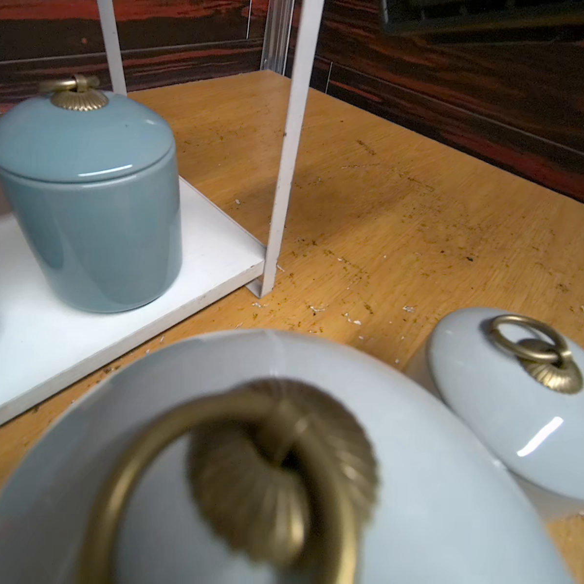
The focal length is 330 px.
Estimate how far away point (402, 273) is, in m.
0.282
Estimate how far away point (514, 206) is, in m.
0.384
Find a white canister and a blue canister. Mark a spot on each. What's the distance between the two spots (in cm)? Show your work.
White canister: at (528, 390), depth ≈ 11.1 cm
Blue canister: at (81, 151), depth ≈ 11.9 cm
Offset in the image plane ≈ 17.4 cm
Depth offset = 11.9 - 11.1 = 0.8 cm
Straight-line distance = √(offset in the image plane² + depth offset²) = √(17.4² + 0.8²) = 17.4 cm
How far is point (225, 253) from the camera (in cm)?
21.6
